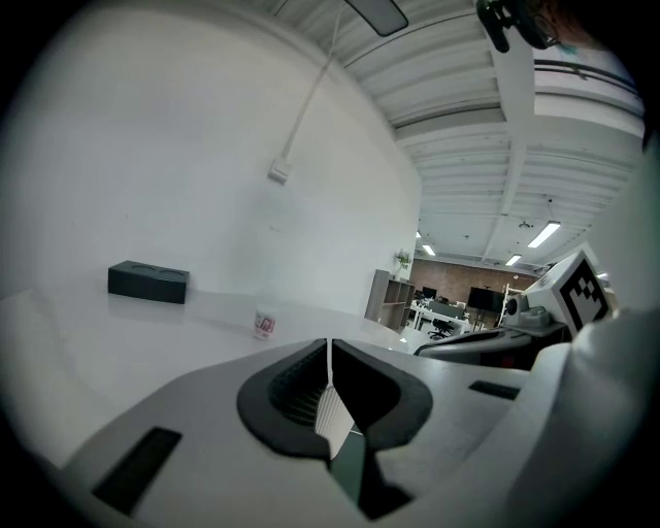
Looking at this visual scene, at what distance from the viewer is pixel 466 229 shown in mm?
2804

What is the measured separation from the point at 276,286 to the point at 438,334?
4366 millimetres

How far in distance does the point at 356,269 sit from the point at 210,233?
877 mm

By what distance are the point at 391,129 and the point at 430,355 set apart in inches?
74.62

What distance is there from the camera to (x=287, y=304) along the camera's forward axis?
69.3cm

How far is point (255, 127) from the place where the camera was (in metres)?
0.499

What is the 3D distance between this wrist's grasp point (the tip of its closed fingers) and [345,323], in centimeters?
56.6

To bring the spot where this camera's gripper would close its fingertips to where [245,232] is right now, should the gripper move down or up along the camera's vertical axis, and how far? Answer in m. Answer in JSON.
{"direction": "up", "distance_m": 0.179}

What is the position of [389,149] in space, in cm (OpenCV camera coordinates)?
(55.9, -108.9, 122.6)

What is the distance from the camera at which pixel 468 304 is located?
390.5 cm

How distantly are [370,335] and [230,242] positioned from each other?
64.2 cm

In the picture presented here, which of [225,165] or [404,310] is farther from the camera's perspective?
[404,310]

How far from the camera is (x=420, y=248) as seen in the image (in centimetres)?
421.7

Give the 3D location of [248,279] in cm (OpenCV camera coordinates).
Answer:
(-34.2, 6.7, 60.6)

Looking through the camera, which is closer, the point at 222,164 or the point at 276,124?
the point at 222,164

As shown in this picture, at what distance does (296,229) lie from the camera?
72.9cm

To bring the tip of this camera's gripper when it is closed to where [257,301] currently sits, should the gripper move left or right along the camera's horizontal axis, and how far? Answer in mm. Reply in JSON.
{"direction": "left", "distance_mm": 300}

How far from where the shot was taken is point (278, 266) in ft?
2.278

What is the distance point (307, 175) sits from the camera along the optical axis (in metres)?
0.720

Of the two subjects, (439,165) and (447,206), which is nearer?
(439,165)

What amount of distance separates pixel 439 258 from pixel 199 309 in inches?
224.77

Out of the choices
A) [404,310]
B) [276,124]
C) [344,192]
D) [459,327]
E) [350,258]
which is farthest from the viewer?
[459,327]

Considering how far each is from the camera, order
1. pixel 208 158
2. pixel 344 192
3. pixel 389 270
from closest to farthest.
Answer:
pixel 208 158
pixel 344 192
pixel 389 270

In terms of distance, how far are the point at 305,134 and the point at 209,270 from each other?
2.570 ft

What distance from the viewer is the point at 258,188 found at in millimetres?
572

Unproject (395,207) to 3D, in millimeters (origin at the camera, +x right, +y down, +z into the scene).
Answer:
(632, -544, 1395)

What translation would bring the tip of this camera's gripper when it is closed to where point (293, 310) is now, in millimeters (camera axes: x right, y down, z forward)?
(-162, 144, 520)
